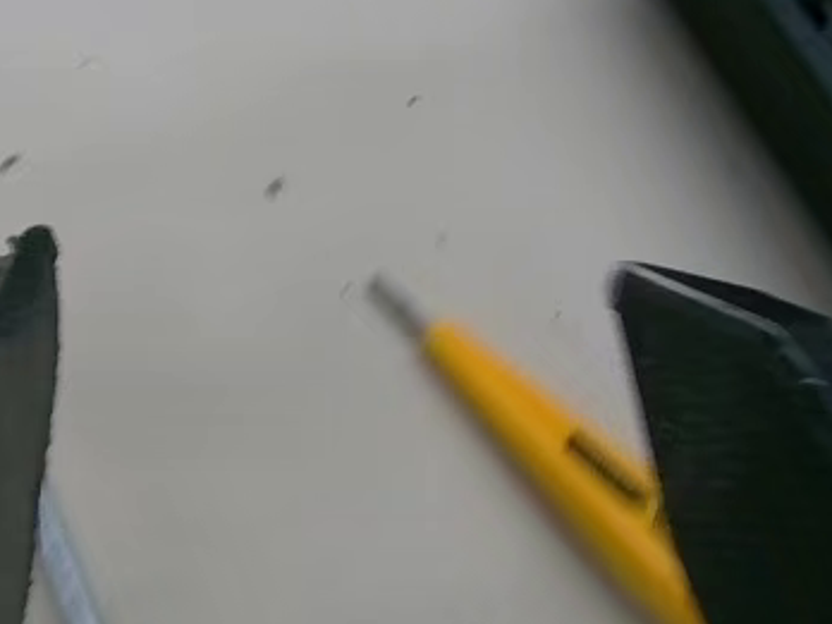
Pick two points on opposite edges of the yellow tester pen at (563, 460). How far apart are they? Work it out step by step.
Real size: about 1.4 cm
Opposite edges: (536, 485), (599, 430)
Size in the image = sqrt((599 - 536)^2 + (485 - 430)^2) = 84 px
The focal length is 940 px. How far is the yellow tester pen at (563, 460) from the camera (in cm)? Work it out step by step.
Depth = focal length * real size / size in the image = 940 * 1.4 / 84 = 15.7 cm
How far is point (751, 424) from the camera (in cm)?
7.3
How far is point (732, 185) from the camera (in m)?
0.171
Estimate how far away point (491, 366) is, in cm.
16.3
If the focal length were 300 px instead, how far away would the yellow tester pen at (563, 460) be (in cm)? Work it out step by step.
Depth = focal length * real size / size in the image = 300 * 1.4 / 84 = 5.0 cm
